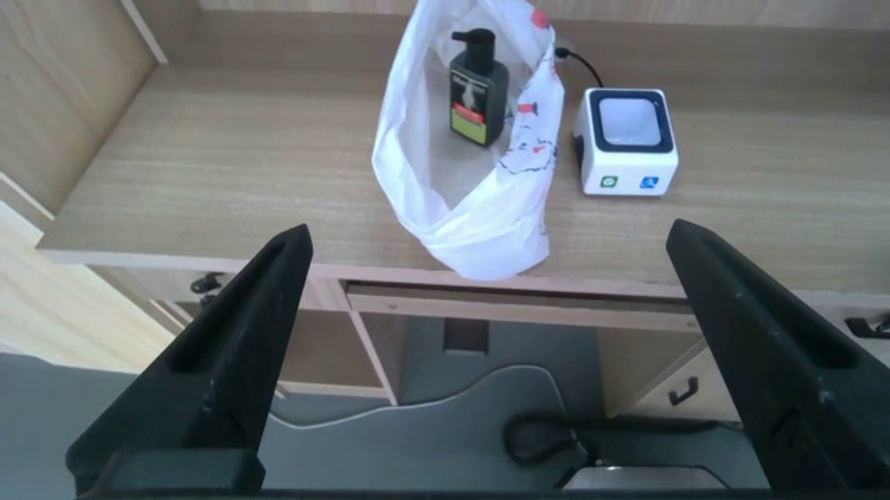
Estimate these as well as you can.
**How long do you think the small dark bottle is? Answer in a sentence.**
Measured along its longest side, the small dark bottle is about 0.131 meters.

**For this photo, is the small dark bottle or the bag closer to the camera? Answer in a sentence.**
From the camera's viewpoint, the closer of the small dark bottle and the bag is the bag.

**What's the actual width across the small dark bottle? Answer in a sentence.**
The span of the small dark bottle from edge to edge is 0.063 meters.

